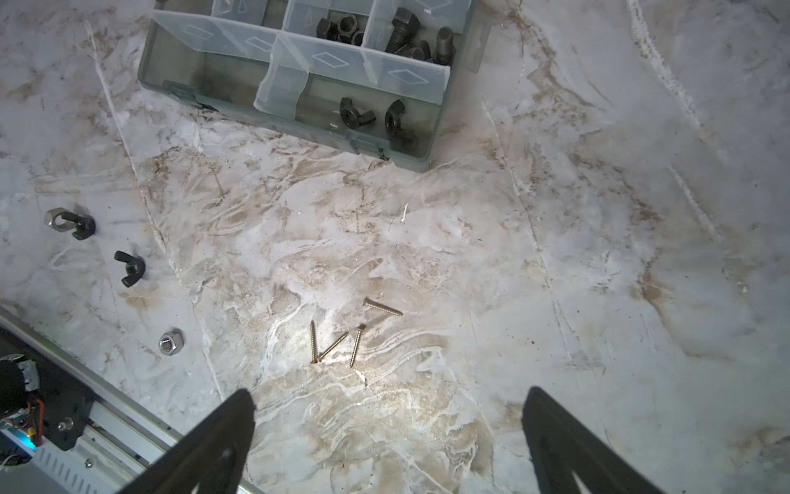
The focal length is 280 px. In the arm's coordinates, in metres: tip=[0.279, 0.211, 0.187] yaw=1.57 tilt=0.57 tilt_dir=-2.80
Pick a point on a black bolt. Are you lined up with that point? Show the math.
Black bolt: at (404, 21)
Going straight down, the gripper lands at: (425, 313)
Gap right in the picture ≈ -0.012 m
Gap up in the picture ≈ 0.245 m
Picture right, in the arm's axes = (cos(yaw), sin(yaw)) = (cos(1.57), sin(1.57)) = (0.001, 1.000)
Picture up, in the arm's axes = (-sin(yaw), cos(yaw)) = (-1.000, 0.001)
Move = gap right × picture right + gap up × picture up = -0.012 × (0.001, 1.000) + 0.245 × (-1.000, 0.001) = (-0.245, -0.012) m
Target = tip + move = (0.279, 0.211) + (-0.245, -0.012) = (0.034, 0.199) m
Distance to move = √((-0.245)² + (-0.012)²) = 0.245 m
Lined up (within 0.02 m)? 0.245 ≥ 0.02, so no
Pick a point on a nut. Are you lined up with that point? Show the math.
Nut: at (171, 342)
Going straight down, the gripper lands at: (425, 313)
Gap right in the picture ≈ -0.277 m
Gap up in the picture ≈ -0.034 m
Picture right, in the arm's axes = (cos(yaw), sin(yaw)) = (cos(1.57), sin(1.57)) = (0.001, 1.000)
Picture up, in the arm's axes = (-sin(yaw), cos(yaw)) = (-1.000, 0.001)
Move = gap right × picture right + gap up × picture up = -0.277 × (0.001, 1.000) + (-0.034) × (-1.000, 0.001) = (0.034, -0.277) m
Target = tip + move = (0.279, 0.211) + (0.034, -0.277) = (0.313, -0.066) m
Distance to move = √(0.034² + (-0.277)²) = 0.279 m
Lined up (within 0.02 m)? 0.279 ≥ 0.02, so no
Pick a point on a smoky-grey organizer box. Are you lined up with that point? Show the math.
Smoky-grey organizer box: at (237, 57)
Going straight down, the gripper lands at: (425, 313)
Gap right in the picture ≈ -0.199 m
Gap up in the picture ≈ 0.257 m
Picture right, in the arm's axes = (cos(yaw), sin(yaw)) = (cos(1.57), sin(1.57)) = (0.001, 1.000)
Picture up, in the arm's axes = (-sin(yaw), cos(yaw)) = (-1.000, 0.001)
Move = gap right × picture right + gap up × picture up = -0.199 × (0.001, 1.000) + 0.257 × (-1.000, 0.001) = (-0.257, -0.199) m
Target = tip + move = (0.279, 0.211) + (-0.257, -0.199) = (0.022, 0.012) m
Distance to move = √((-0.257)² + (-0.199)²) = 0.325 m
Lined up (within 0.02 m)? 0.325 ≥ 0.02, so no
